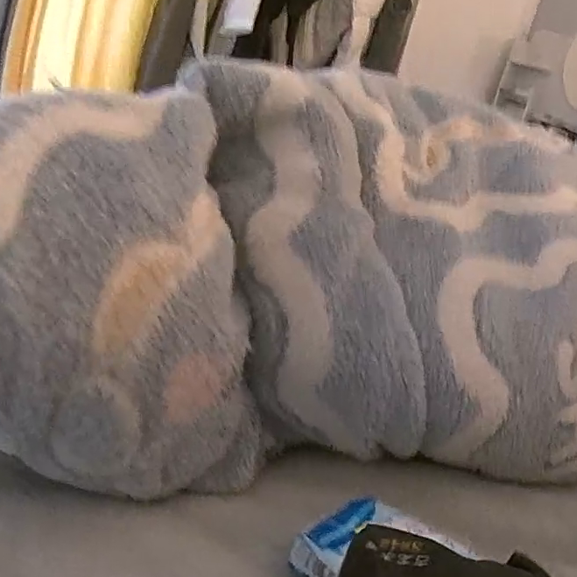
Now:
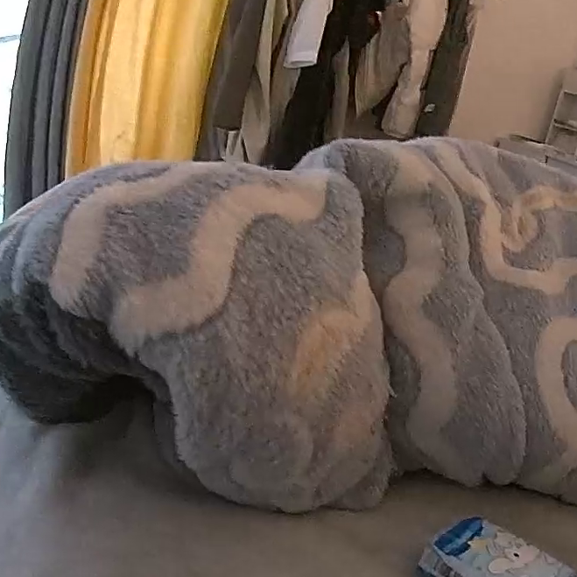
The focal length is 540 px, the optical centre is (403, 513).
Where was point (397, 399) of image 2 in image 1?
[259, 354]
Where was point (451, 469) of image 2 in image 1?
[337, 439]
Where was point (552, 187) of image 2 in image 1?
[472, 119]
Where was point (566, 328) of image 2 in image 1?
[480, 268]
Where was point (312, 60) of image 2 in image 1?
[248, 28]
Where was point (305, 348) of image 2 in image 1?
[112, 290]
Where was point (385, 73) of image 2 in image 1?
[325, 40]
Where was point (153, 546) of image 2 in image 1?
out of view
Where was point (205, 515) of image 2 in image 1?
[40, 508]
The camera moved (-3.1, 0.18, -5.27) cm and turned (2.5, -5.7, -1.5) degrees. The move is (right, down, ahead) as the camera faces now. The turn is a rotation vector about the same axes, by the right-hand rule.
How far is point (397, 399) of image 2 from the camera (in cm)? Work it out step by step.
Same point in image 1: (259, 354)
Lens distortion: too large to triangulate
Estimated depth ≈ 25.8 cm
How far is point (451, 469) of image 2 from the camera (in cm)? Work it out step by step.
Same point in image 1: (337, 439)
Lens distortion: small
Corrected for the turn = (337, 439) rotated by (-2.5, 5.7, 1.5) degrees = (393, 462)
Disparity in x = 393 - 451 = -58 px
Pixels from centre = 393 - 403 = -10 px
Depth = (focal length · move right - pixels from centre · move ahead) / disparity = (540 · (-3.1) - (-10) · (-5.27)) / (-58) = (-1674 - 52.7) / (-58) = -1726.7 / (-58) = 29.8 cm
